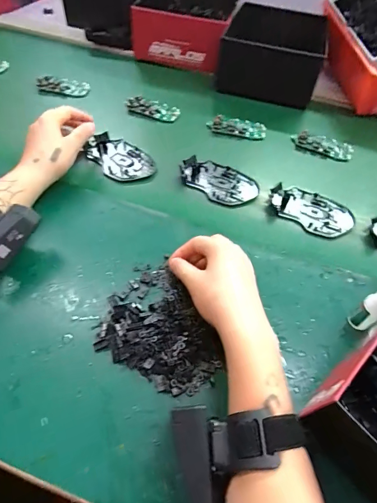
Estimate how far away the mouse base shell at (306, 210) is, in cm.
45.2
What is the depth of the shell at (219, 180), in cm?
47.8
